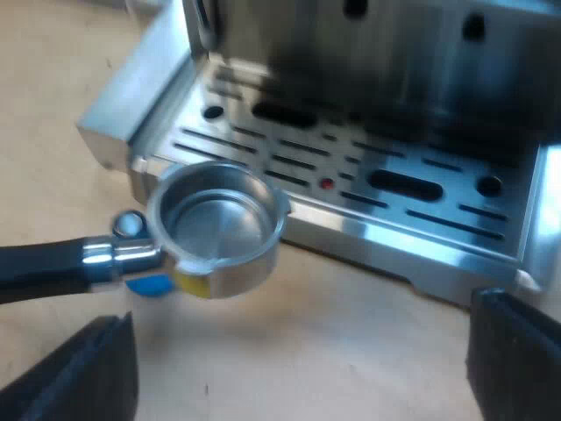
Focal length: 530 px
Prompt: Camera-wise, the spot at x=272, y=267 or the espresso machine at x=368, y=174, which is closer?
Response: the spot at x=272, y=267

Prompt: whats closer to the camera the spot at x=273, y=171 or the spot at x=183, y=39
Response: the spot at x=273, y=171

Prompt: From the spot at x=273, y=171, how far is the espresso machine at x=368, y=174? Measure in metres. A rough figure will do.
Response: about 0.07 m

